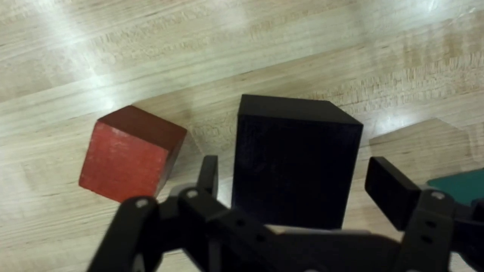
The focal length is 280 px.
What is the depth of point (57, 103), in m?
0.223
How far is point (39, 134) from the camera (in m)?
0.232
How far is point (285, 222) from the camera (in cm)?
16.2
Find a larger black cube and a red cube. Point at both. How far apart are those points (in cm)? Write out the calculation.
Larger black cube: pixel (300, 135), depth ≈ 14.7 cm
Red cube: pixel (137, 140), depth ≈ 17.5 cm
Difference across the image ≈ 9.7 cm
Depth difference = 17.5 - 14.7 = 2.8 cm
Total distance = sqrt(difference across the image^2 + depth difference^2) = sqrt(9.7^2 + 2.8^2) = 10.1 cm
